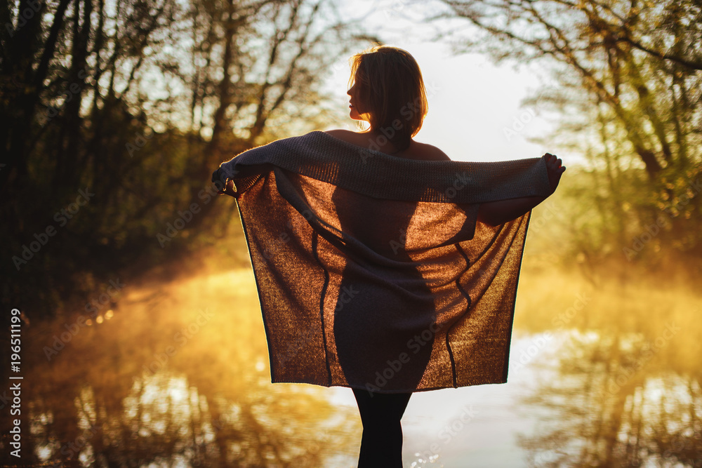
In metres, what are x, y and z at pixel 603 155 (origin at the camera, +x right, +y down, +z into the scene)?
(5.37, -1.67, 11.69)

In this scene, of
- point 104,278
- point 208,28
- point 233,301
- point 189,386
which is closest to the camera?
point 189,386

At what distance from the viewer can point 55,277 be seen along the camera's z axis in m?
6.32

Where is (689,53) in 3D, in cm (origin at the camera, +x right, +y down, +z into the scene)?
(239, -127, 388)

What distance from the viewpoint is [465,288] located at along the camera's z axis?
2.38 m

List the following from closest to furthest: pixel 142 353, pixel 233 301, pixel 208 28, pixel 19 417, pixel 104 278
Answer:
pixel 19 417, pixel 142 353, pixel 104 278, pixel 208 28, pixel 233 301

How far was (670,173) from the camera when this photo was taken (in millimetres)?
5688

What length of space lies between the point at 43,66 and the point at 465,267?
440 cm

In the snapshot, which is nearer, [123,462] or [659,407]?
[123,462]

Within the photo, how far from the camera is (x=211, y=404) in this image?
4445 millimetres

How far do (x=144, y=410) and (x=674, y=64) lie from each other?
4961mm

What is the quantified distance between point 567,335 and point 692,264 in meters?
3.80

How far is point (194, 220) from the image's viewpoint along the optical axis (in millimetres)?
10766

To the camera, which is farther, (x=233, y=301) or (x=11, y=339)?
(x=233, y=301)

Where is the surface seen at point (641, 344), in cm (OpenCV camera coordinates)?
(393, 149, 745)

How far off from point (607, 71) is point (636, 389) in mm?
4019

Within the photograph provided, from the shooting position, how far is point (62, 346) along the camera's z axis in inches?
246

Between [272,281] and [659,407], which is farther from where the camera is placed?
[659,407]

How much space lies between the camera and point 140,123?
736 cm

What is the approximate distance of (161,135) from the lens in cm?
789

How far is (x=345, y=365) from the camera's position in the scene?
2.10m

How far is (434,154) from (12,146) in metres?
4.37

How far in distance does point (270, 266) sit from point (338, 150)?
1.97 ft
